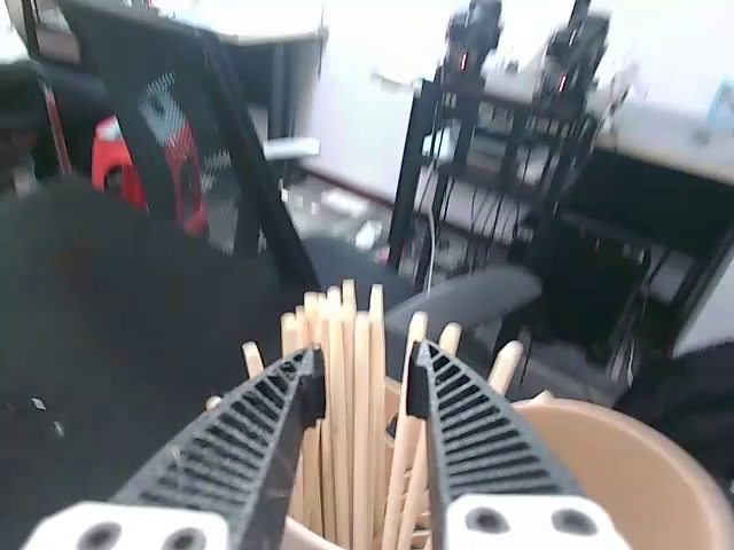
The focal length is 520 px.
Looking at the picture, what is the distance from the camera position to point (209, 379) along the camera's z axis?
40.6 centimetres

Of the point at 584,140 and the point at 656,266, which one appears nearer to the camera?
the point at 584,140

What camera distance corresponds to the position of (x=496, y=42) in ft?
3.843

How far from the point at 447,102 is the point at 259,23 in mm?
899

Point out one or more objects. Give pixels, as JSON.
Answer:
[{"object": "chopstick", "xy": [357, 345]}]

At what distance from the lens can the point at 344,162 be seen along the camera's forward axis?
2266mm

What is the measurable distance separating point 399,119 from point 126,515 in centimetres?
205.6

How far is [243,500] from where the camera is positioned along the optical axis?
82 millimetres

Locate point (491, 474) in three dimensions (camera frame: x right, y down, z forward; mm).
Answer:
(21, 34, 86)

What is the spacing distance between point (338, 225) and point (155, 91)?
5.264 ft

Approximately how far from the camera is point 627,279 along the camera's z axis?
62.14 inches

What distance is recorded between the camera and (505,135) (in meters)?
1.181

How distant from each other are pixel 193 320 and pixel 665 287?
60.69 inches

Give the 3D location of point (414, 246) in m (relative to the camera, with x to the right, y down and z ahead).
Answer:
(0.177, -0.070, 1.716)

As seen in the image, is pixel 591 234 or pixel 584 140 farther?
pixel 591 234

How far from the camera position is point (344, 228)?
2.047 metres

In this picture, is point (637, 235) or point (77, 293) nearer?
point (77, 293)

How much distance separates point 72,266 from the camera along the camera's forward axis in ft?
1.658
